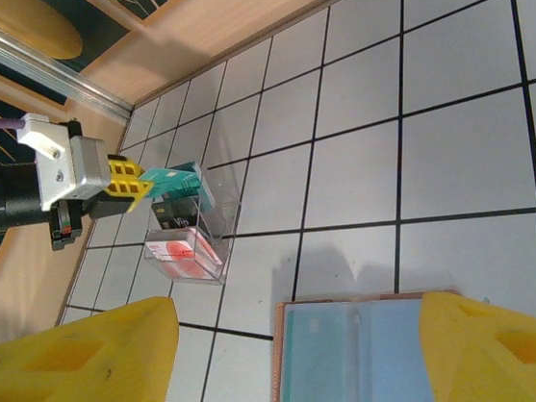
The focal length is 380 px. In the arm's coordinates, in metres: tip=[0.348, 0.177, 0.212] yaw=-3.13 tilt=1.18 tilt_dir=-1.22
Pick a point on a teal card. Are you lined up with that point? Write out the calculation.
Teal card: at (170, 175)
Spot straight below the gripper: (511, 379)
Offset right in the picture ≈ -0.268 m
Offset up in the picture ≈ 0.219 m
Picture right, in the arm's axes = (cos(yaw), sin(yaw)) = (cos(-3.13), sin(-3.13)) = (-1.000, -0.012)
Picture up, in the arm's axes = (-sin(yaw), cos(yaw)) = (0.012, -1.000)
Move = offset right · picture right + offset up · picture up = -0.268 · (-1.000, -0.012) + 0.219 · (0.012, -1.000) = (0.271, -0.216) m
Goal = tip + move = (0.348, 0.177) + (0.271, -0.216) = (0.619, -0.039) m
Length of the move = √(0.271² + (-0.216)²) = 0.347 m
Lined up (within 0.02 m)? 0.347 ≥ 0.02, so no
